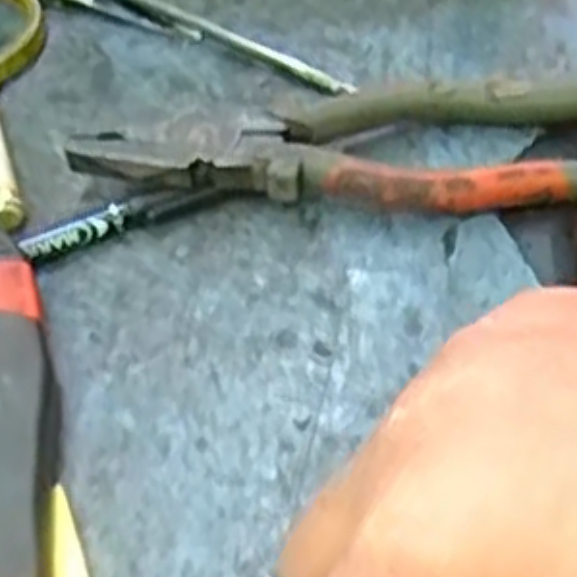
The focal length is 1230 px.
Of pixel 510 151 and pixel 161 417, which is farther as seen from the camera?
pixel 510 151

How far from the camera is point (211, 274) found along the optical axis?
16.70 inches

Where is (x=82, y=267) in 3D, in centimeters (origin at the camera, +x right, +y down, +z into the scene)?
(-7.1, -0.7, 43.2)

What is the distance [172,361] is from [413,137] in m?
0.125

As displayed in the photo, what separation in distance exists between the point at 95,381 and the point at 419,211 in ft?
0.399

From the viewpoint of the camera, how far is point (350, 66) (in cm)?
48.1

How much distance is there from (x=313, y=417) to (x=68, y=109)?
0.594ft

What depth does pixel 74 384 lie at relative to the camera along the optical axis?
0.400 metres

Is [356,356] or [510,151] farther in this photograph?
[510,151]

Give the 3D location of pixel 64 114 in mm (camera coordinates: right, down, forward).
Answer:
(-87, -68, 486)

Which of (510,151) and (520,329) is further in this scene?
(510,151)

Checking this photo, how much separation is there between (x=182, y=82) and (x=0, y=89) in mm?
73

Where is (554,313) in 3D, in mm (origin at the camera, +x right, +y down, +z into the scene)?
(53, 5, 241)

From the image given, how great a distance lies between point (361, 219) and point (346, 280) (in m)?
0.027

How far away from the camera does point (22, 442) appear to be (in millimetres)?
366

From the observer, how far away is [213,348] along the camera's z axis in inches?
15.89

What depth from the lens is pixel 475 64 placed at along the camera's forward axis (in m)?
0.470

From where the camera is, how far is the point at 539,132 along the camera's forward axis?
1.448 ft

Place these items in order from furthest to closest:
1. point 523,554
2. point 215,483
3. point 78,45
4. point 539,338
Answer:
1. point 78,45
2. point 215,483
3. point 539,338
4. point 523,554

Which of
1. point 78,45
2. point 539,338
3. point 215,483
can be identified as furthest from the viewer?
point 78,45

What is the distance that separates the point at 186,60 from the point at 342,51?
0.208 ft

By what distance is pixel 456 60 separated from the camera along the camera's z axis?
0.473 meters

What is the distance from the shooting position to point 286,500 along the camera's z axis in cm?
36.2
